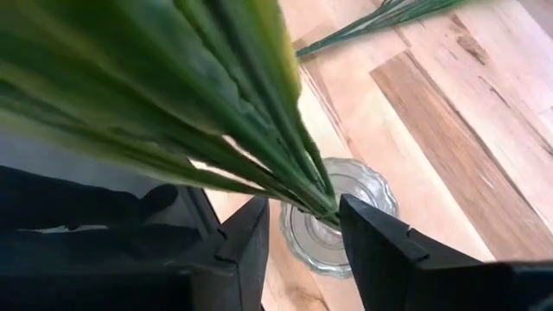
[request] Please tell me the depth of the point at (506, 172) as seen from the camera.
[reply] About 8.5 in
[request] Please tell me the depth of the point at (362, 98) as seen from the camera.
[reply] About 9.6 in
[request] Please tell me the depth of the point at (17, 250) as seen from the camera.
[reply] About 20.9 in
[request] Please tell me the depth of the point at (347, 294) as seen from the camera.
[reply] About 9.0 in
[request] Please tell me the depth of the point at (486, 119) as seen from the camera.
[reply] About 8.8 in
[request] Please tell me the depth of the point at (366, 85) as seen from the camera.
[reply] About 9.6 in
